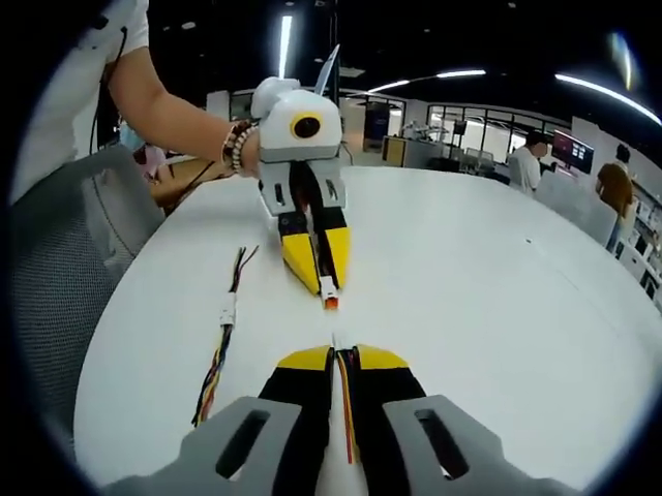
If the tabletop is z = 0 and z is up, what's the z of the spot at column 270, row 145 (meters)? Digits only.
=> 0.105
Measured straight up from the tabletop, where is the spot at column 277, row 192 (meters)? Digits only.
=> 0.064
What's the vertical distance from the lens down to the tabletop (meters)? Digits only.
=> 0.119
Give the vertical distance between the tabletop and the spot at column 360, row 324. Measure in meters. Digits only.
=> 0.000
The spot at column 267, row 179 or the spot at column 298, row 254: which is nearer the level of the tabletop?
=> spot at column 298, row 254
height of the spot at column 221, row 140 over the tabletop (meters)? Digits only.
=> 0.114
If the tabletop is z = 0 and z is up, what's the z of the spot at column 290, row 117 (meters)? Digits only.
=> 0.129
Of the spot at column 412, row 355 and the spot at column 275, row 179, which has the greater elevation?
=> spot at column 275, row 179
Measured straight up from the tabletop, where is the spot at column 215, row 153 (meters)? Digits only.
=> 0.098
